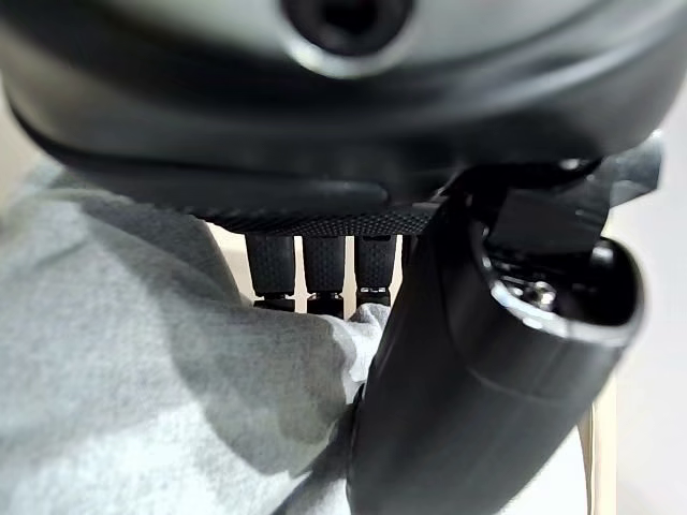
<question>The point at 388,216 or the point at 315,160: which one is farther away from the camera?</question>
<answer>The point at 388,216</answer>
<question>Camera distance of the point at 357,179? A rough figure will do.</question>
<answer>6 cm</answer>
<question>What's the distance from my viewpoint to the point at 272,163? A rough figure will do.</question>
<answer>6 cm</answer>
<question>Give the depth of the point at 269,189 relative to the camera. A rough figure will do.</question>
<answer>7 cm</answer>
